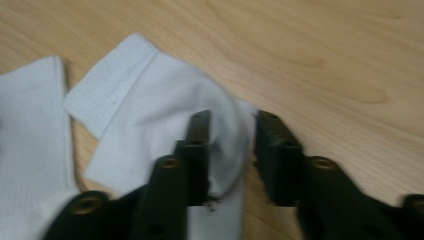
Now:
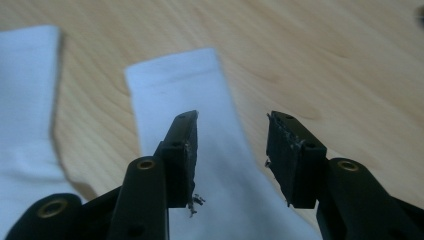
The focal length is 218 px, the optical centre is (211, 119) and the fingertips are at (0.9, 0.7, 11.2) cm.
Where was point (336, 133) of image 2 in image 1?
[413, 114]
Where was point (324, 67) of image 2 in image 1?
[376, 36]
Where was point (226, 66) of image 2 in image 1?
[256, 59]
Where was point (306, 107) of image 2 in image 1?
[366, 89]
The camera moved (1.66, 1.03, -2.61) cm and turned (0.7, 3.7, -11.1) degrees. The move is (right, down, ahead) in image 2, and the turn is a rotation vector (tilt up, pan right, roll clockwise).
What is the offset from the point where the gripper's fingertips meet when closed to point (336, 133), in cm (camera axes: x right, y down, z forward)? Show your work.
Match in image 1: (413, 114)
Lens distortion: small
Without the rotation = (413, 114) rotated by (-0.7, -3.7, 11.1) degrees = (386, 152)
Disparity in x = 386 - 336 = 50 px
Pixels from centre = 386 - 211 = 175 px
Depth = (focal length * move right - pixels from centre * move ahead) / disparity = (218 * 1.66 - 175 * (-2.61)) / 50 = (361.88 - (-456.75)) / 50 = 818.63 / 50 = 16.4 cm
Right of the camera = (x - centre x) * depth / focal length = (336 - 211) * 16.4 / 218 = 9.4 cm
Down from the camera = (y - centre y) * depth / focal length = (133 - 119) * 16.4 / 218 = 1.1 cm
Offset = (right, down, depth) - fingertips = (9.4, 1.1, 16.4) - (0.9, 0.7, 11.2) = (8.5, 0.4, 5.2) cm
Between the fingers? no
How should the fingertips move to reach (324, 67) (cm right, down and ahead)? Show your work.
Match in image 1: (376, 36)
Lens distortion: small
Without the rotation = (376, 36) rotated by (-0.7, -3.7, 11.1) degrees = (366, 73)
Disparity in x = 366 - 324 = 42 px
Pixels from centre = 366 - 211 = 155 px
Depth = (focal length * move right - pixels from centre * move ahead) / disparity = (218 * 1.66 - 155 * (-2.61)) / 42 = (361.88 - (-404.55)) / 42 = 766.43 / 42 = 18.2 cm
Right of the camera = (x - centre x) * depth / focal length = (324 - 211) * 18.2 / 218 = 9.4 cm
Down from the camera = (y - centre y) * depth / focal length = (67 - 119) * 18.2 / 218 = -4.3 cm
Offset = (right, down, depth) - fingertips = (9.4, -4.3, 18.2) - (0.9, 0.7, 11.2) = (8.5, -5.0, 7.0) cm
Between the fingers? no
